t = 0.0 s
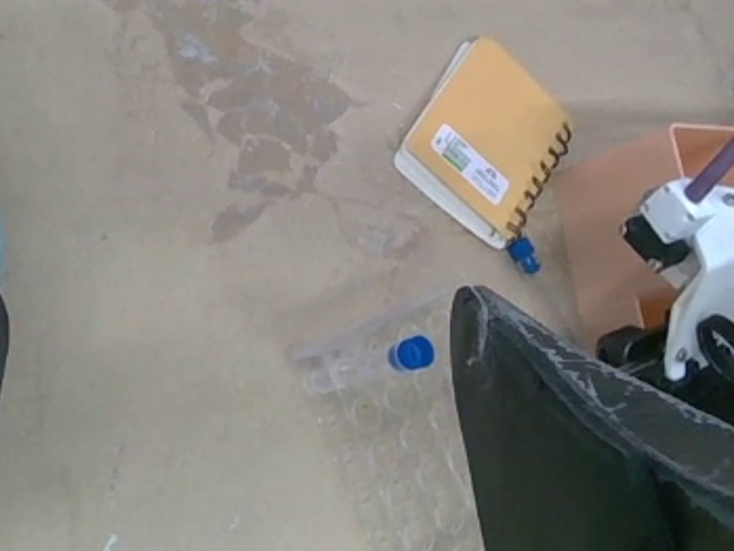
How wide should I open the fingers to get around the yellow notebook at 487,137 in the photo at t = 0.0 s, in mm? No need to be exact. That'd be about 85mm.
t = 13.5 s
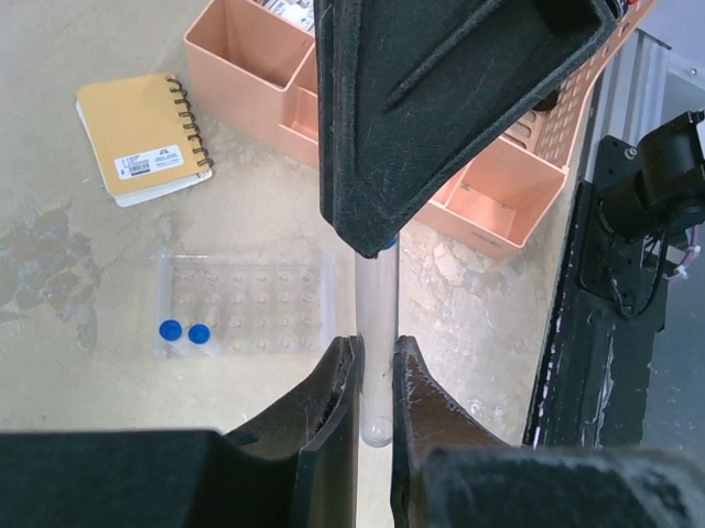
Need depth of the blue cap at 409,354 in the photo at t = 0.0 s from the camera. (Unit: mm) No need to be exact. The camera is 453mm from the blue cap at 409,354 in the photo at t = 0.0 s.
